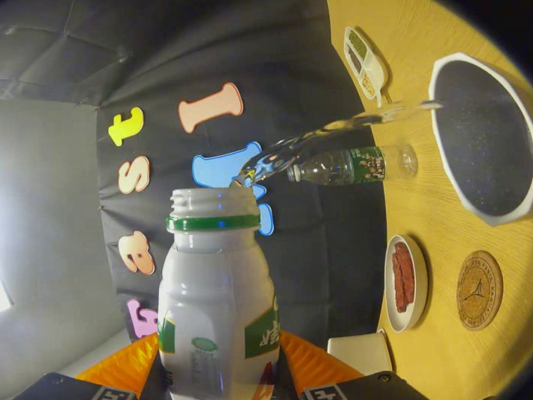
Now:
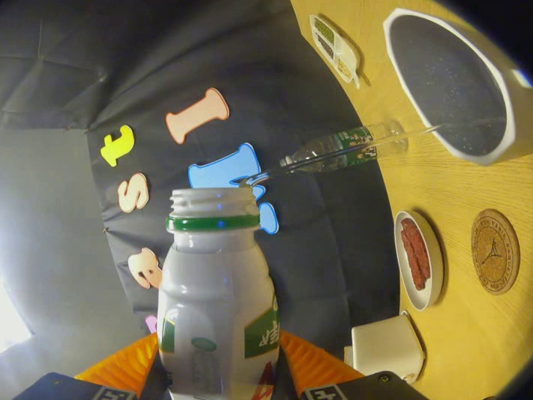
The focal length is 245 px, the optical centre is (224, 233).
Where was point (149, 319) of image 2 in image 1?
[131, 303]
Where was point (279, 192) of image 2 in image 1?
[279, 194]
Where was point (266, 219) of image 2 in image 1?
[264, 220]
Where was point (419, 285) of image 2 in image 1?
[401, 308]
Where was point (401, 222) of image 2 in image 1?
[395, 245]
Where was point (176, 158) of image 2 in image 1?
[183, 147]
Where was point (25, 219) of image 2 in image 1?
[22, 189]
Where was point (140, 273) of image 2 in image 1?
[129, 256]
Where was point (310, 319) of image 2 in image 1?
[288, 323]
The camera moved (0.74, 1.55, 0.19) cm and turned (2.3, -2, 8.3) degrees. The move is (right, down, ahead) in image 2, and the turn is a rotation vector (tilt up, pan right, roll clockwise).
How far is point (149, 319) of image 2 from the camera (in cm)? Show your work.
Same point in image 1: (131, 303)
Lens distortion: too large to triangulate
Estimated depth ≈ 126.4 cm
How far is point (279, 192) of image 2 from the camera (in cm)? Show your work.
Same point in image 1: (279, 194)
Lens distortion: too large to triangulate
Estimated depth ≈ 76.2 cm
